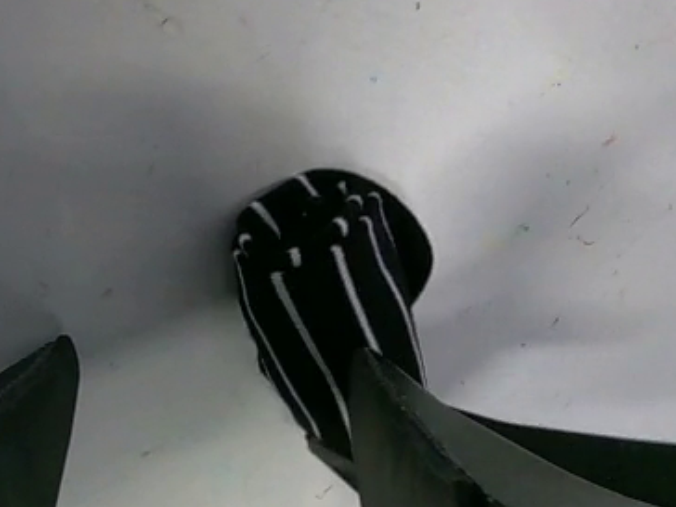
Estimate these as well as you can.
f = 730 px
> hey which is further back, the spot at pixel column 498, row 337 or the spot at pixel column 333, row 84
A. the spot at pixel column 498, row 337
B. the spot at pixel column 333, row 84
A
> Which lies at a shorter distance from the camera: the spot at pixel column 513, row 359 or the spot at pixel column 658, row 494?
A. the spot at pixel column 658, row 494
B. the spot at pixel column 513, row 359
A
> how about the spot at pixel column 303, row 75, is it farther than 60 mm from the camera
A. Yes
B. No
A
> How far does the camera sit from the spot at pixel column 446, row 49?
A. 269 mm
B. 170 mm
B
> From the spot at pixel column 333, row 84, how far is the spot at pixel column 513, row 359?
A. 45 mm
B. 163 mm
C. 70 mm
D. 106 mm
B
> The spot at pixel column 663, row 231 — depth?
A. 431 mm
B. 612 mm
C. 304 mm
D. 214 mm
C
